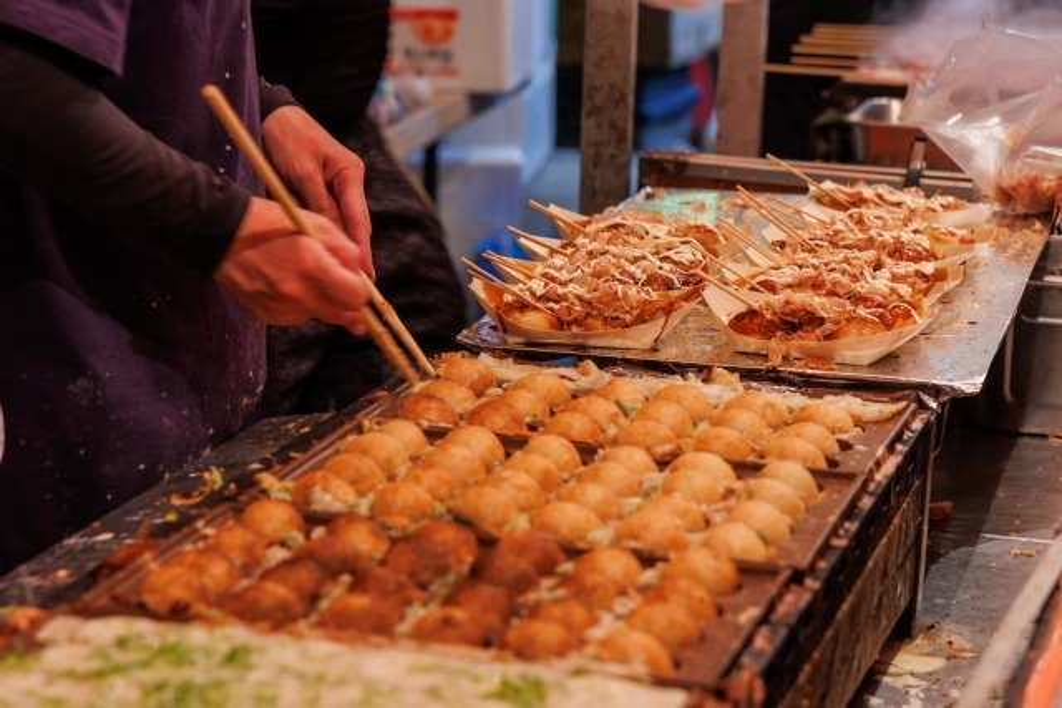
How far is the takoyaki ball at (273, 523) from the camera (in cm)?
216.2
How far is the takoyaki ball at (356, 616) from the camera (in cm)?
187.9
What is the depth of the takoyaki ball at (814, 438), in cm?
256.2
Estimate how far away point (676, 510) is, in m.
2.23
